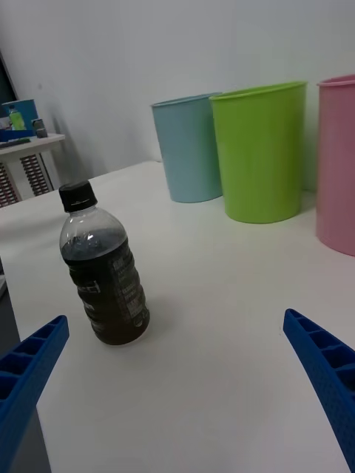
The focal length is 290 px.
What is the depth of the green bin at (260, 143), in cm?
48.7
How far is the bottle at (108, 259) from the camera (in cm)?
28.6
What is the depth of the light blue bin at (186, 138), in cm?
61.9
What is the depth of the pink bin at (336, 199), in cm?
41.2
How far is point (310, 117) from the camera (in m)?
0.56
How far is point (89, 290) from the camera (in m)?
0.29
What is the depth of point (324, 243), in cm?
44.0
